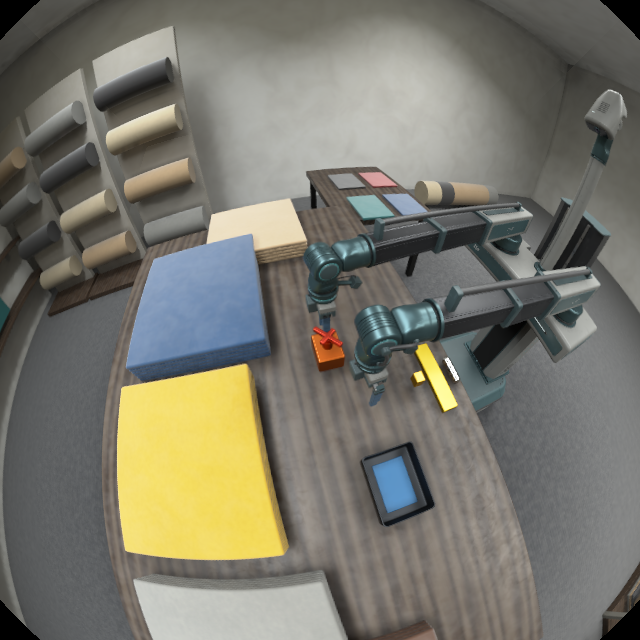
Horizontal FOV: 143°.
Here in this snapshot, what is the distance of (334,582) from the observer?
0.363 m

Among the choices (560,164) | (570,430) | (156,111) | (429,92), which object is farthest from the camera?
(560,164)

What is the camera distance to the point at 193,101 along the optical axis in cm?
170.5

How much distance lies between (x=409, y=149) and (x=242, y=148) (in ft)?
6.911

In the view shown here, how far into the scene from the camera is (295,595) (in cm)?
29.0

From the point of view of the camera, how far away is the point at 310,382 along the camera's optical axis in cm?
69.4

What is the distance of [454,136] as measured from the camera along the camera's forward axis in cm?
259.3

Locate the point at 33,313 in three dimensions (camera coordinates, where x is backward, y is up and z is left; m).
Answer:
(-1.761, 0.082, 3.624)

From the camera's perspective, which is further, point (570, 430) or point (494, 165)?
point (494, 165)

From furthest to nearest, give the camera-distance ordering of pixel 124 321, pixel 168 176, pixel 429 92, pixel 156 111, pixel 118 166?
pixel 429 92 → pixel 118 166 → pixel 168 176 → pixel 156 111 → pixel 124 321

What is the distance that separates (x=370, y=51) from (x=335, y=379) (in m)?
3.232

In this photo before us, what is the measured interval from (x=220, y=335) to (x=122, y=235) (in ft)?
7.293

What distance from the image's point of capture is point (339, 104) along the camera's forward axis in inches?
83.84

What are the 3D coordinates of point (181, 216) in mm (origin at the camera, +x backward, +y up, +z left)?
(-1974, 946, 1265)

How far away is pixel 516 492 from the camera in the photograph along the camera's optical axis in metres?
0.961

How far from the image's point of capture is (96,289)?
2.028m

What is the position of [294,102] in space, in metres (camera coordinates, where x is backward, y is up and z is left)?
(-2.024, 2.311, 0.271)

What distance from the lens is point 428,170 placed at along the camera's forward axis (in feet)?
9.868

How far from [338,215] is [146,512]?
1405 millimetres

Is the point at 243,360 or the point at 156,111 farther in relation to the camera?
the point at 156,111

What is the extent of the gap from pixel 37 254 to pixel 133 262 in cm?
142.0

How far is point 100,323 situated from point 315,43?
3.507m

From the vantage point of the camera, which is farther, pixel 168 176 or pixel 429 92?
pixel 429 92
